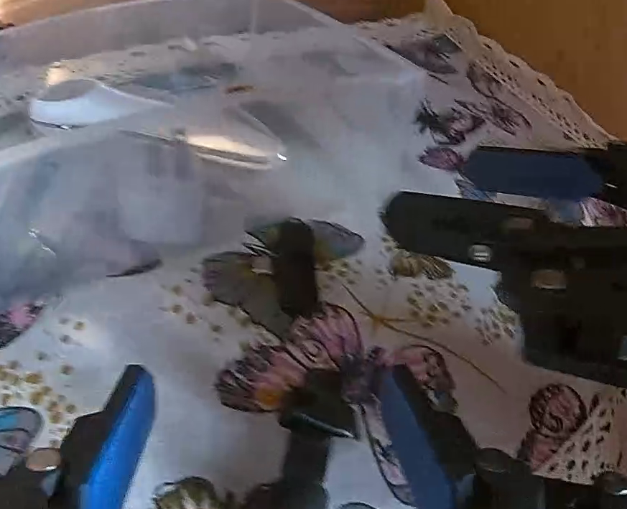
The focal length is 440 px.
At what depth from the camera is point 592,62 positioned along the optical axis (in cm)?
29.4

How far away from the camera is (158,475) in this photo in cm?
12.2

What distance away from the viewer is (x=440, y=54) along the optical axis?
1.311 feet

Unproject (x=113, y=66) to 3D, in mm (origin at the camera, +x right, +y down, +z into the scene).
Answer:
(-145, -141, 282)

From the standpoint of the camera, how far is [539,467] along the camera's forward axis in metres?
0.140

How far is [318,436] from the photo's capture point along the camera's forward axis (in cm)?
13.7

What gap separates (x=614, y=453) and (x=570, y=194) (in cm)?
11.3

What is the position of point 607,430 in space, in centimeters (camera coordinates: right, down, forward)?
(13.3, 7.6, 15.3)

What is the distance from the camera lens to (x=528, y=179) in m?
0.158

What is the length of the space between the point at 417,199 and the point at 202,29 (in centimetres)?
23.0

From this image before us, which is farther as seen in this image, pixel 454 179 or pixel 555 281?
pixel 454 179

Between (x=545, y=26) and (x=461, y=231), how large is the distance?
33.0 cm

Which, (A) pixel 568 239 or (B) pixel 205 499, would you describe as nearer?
(A) pixel 568 239

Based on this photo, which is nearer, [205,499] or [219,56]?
[205,499]

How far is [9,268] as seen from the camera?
138 millimetres

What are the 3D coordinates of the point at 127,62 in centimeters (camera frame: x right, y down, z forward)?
(-13.6, -14.5, 28.8)

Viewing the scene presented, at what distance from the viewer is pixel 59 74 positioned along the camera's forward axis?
0.259m

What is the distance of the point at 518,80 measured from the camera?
363 millimetres

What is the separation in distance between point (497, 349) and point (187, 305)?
0.435ft

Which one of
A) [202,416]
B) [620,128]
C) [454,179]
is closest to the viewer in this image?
[202,416]

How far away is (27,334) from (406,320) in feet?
0.509

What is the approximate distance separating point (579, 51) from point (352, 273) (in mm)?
300

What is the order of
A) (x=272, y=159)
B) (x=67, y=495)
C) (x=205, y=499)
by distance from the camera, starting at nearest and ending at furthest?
(x=67, y=495)
(x=205, y=499)
(x=272, y=159)
